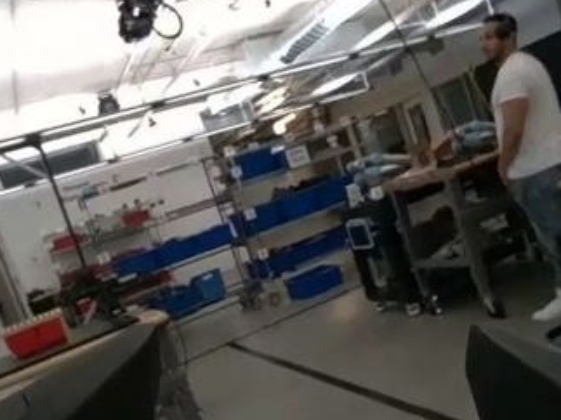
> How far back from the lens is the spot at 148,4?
The spot at 148,4 lies at roughly 154 in from the camera.
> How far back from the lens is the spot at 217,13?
The spot at 217,13 lies at roughly 184 in from the camera.
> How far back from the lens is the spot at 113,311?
The spot at 113,311 lies at roughly 101 in from the camera.
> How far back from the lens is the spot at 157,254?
The spot at 157,254 lies at roughly 188 in from the camera.
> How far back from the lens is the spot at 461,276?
The spot at 461,276 lies at roughly 154 in from the camera.
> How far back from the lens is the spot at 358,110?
The spot at 358,110 lies at roughly 206 in from the camera.
